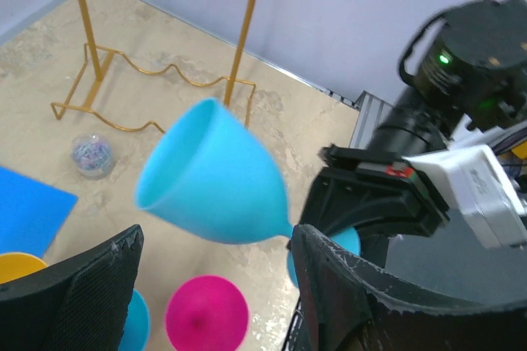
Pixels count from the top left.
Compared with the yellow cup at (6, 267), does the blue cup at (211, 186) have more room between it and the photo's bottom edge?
yes
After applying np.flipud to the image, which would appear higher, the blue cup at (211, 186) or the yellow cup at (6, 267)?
the yellow cup
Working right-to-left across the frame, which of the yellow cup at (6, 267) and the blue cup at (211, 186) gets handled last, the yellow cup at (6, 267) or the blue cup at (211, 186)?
the yellow cup
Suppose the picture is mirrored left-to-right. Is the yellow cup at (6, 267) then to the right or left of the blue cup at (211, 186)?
right
